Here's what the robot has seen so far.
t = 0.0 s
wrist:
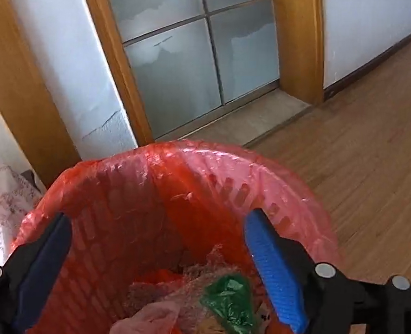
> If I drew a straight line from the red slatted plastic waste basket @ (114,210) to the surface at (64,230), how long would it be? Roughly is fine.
roughly 22 cm
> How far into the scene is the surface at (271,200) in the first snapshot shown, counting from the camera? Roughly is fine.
roughly 27 cm
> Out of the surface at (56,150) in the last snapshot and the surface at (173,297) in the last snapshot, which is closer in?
the surface at (173,297) in the last snapshot
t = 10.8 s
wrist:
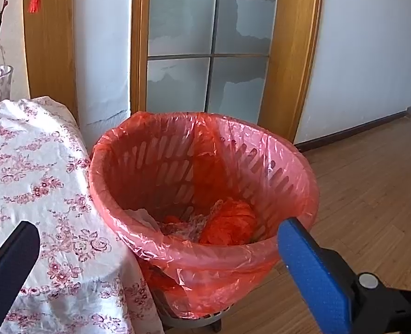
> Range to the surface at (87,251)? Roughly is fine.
roughly 23 cm
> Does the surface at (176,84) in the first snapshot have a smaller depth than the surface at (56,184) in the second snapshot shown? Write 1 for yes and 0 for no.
0
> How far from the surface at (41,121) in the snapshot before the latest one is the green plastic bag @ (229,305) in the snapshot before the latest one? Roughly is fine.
roughly 73 cm
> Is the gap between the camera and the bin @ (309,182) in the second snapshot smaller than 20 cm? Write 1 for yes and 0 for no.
0
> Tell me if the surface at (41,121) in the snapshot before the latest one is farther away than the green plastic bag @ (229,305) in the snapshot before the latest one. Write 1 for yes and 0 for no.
1
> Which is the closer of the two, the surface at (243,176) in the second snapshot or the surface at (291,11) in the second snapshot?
the surface at (243,176) in the second snapshot
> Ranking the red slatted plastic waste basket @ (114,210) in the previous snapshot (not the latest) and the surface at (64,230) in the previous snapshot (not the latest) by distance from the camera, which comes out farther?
the red slatted plastic waste basket @ (114,210) in the previous snapshot (not the latest)
